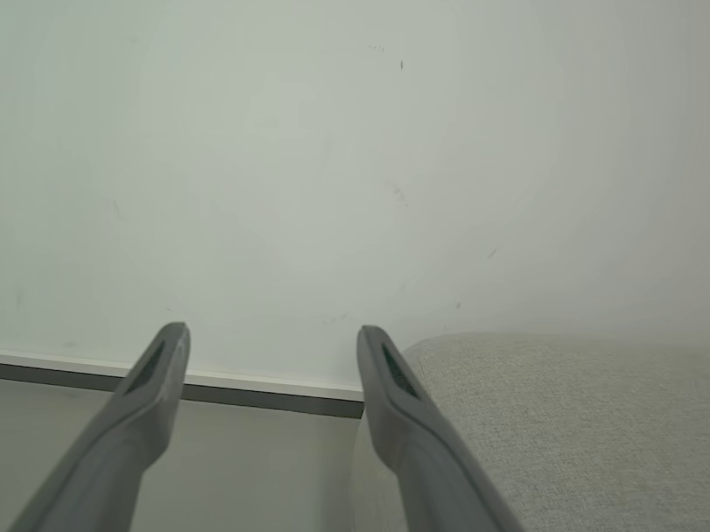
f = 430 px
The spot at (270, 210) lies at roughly 65.7 cm from the camera.
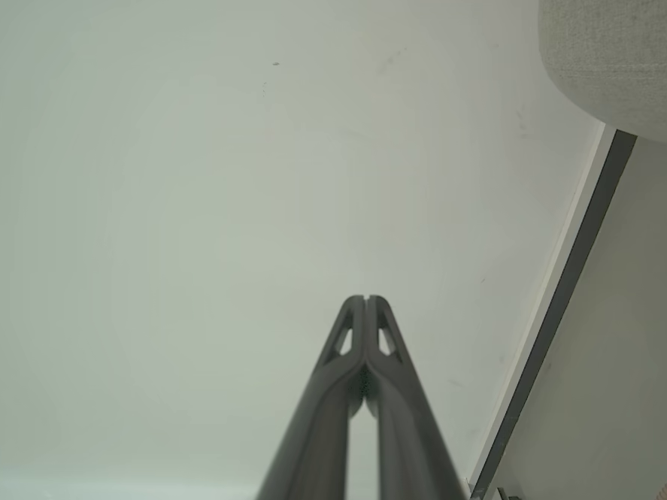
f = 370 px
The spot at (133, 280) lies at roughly 71.7 cm from the camera.
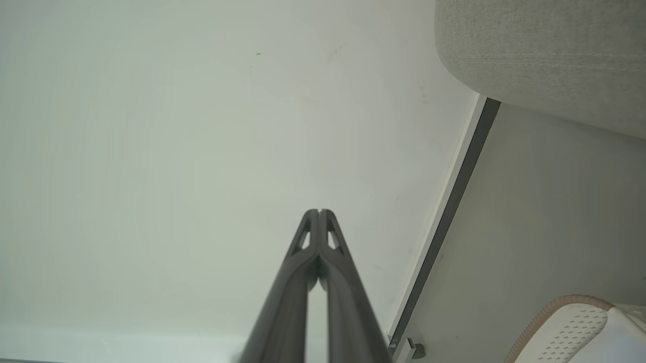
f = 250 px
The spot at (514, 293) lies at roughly 55.1 cm from the camera.
